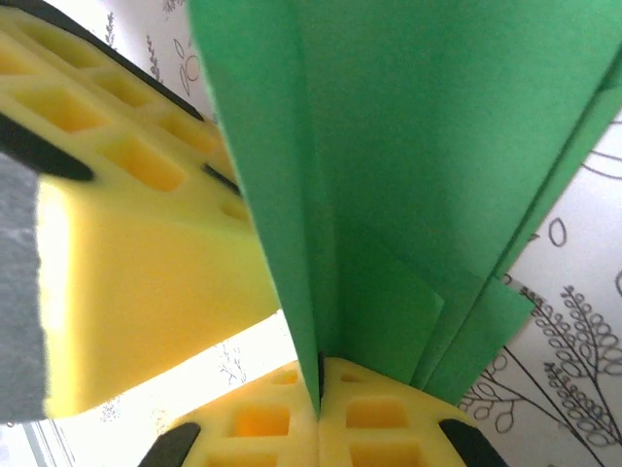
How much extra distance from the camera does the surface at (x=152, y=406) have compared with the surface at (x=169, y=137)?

0.094 m

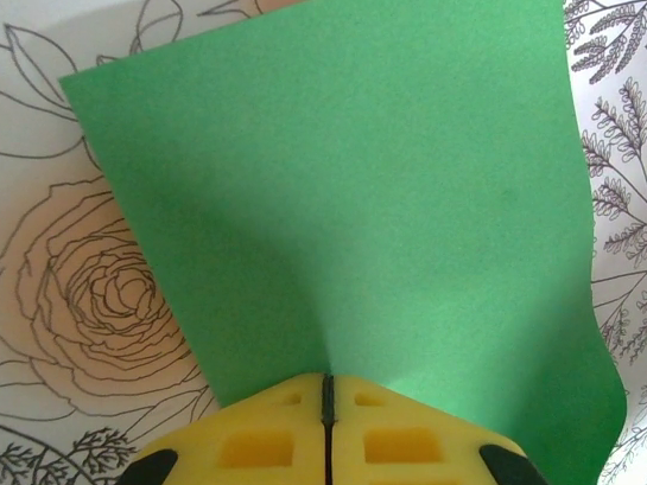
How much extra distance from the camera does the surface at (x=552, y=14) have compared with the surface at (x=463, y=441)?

0.030 m

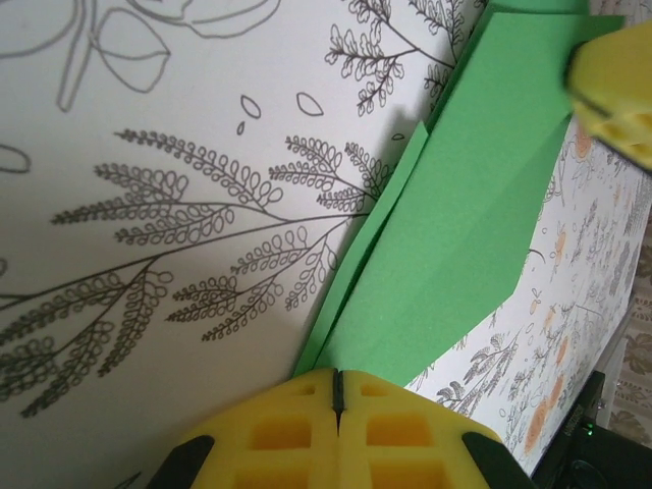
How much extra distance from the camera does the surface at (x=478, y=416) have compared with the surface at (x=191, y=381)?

0.113 m

